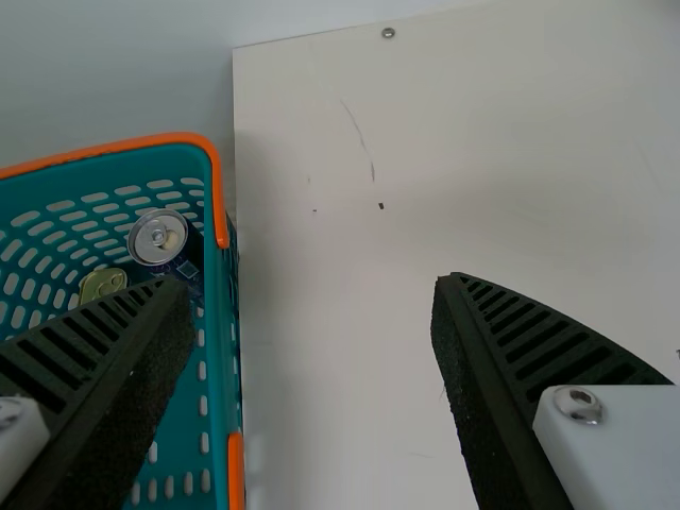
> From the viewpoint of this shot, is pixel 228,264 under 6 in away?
no
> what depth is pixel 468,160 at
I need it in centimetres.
36.6 cm
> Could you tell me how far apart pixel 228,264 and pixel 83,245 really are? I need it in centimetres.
24.3 cm
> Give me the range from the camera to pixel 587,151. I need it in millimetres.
359 mm
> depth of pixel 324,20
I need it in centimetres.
43.3 cm
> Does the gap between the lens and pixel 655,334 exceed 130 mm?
yes
